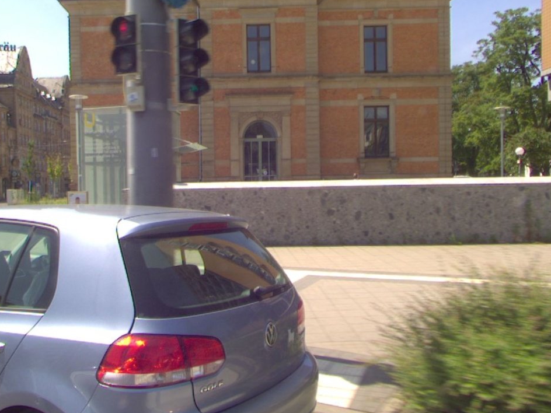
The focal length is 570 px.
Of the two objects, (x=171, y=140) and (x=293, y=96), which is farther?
(x=293, y=96)

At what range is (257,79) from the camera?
29.1m

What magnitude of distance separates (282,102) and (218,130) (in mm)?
3541

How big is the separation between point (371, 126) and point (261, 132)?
22.0 ft

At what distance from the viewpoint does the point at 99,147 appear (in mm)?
20751

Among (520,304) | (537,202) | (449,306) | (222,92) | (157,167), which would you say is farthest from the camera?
(222,92)

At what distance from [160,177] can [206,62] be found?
1164mm

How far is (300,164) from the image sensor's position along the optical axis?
29653mm

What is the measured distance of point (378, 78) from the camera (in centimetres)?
3044

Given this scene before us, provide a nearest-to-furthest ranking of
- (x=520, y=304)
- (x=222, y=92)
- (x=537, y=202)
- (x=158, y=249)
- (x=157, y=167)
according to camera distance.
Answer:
(x=158, y=249), (x=520, y=304), (x=157, y=167), (x=537, y=202), (x=222, y=92)

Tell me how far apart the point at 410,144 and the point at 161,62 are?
26.6 metres

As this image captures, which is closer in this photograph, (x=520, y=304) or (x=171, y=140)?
(x=520, y=304)

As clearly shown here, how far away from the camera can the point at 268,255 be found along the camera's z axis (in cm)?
327

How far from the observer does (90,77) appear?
96.3 ft

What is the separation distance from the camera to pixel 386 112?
102ft

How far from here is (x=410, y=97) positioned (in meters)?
30.8

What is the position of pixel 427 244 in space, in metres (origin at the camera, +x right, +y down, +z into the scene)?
(3.21, 0.79, 12.78)

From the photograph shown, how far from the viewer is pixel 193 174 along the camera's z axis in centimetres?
2985

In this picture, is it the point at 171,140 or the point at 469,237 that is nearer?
the point at 171,140

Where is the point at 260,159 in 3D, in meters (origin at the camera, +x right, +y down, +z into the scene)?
(-0.82, -2.35, 29.70)

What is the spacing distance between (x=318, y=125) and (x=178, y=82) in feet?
80.5

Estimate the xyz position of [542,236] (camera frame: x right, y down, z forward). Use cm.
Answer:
(549, 60, 1269)

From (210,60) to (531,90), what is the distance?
192 ft
